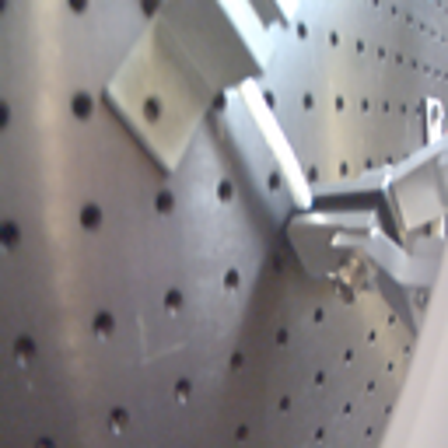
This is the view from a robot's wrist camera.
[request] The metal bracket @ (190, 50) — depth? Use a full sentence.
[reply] As far as I can tell, the metal bracket @ (190, 50) is 114 mm from the camera.
